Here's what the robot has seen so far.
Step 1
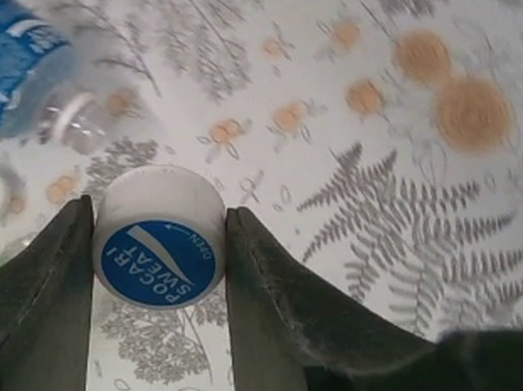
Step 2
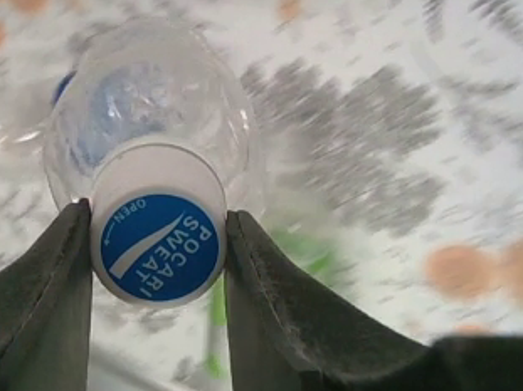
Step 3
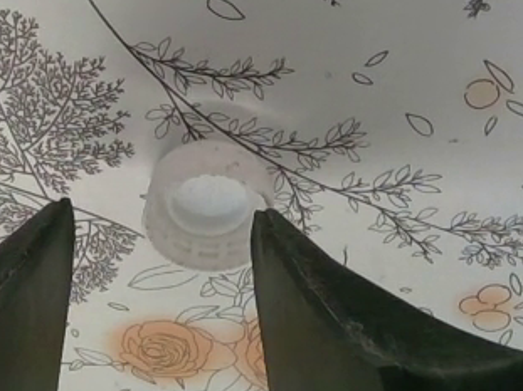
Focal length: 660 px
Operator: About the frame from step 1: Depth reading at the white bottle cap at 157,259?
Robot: Approximately 14 centimetres.
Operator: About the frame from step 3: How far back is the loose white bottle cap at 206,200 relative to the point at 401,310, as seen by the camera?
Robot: Depth difference is 7 centimetres.
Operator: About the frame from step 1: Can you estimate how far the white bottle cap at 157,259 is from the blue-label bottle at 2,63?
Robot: I'd say 21 centimetres.
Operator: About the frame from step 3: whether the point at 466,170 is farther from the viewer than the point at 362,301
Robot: Yes.
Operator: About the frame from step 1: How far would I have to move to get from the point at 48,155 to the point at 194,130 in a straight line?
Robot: 8 centimetres
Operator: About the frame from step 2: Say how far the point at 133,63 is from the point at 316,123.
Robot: Somewhere around 21 centimetres.
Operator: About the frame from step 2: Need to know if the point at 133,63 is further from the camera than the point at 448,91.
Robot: No.
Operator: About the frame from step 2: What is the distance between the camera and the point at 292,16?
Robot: 37 centimetres, roughly.
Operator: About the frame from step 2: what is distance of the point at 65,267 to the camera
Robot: 10 centimetres or so.
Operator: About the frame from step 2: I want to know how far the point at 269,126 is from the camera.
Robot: 39 centimetres from the camera.
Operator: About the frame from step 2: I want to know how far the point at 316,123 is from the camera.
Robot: Looks like 37 centimetres.
